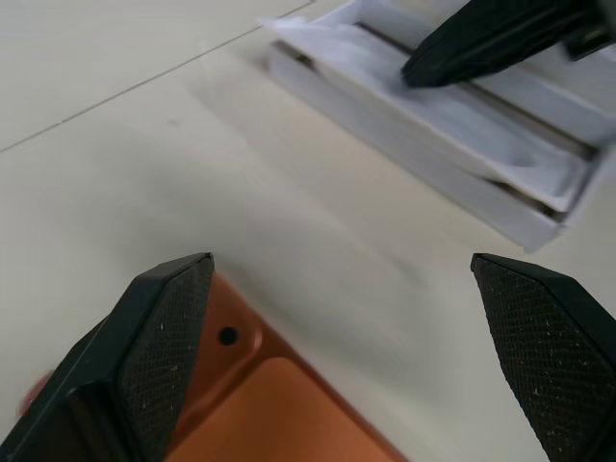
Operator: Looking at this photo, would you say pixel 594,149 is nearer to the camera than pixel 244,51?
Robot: yes
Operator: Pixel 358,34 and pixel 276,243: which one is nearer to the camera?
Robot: pixel 276,243
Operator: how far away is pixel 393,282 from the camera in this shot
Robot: 162 millimetres
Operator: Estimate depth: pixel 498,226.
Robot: 183 millimetres
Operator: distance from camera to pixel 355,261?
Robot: 168 millimetres
